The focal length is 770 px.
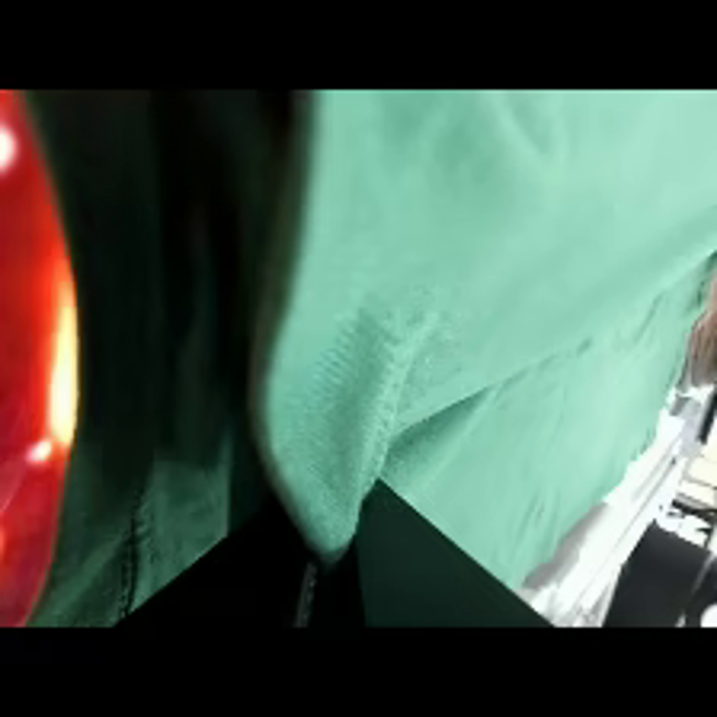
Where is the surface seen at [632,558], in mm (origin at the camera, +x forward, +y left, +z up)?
(812, -315, -199)

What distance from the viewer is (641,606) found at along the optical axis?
0.800 metres

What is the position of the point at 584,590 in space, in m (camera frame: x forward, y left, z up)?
(0.704, -0.229, -0.202)

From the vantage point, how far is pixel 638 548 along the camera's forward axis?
81.3 centimetres

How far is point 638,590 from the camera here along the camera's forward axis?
2.630 ft

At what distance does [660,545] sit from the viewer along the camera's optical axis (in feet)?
2.656

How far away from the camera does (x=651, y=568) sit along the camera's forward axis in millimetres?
798

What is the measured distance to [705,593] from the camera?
777 mm

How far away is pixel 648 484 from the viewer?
2.762 ft

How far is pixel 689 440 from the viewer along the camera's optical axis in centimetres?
104.5

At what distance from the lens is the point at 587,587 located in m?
0.716
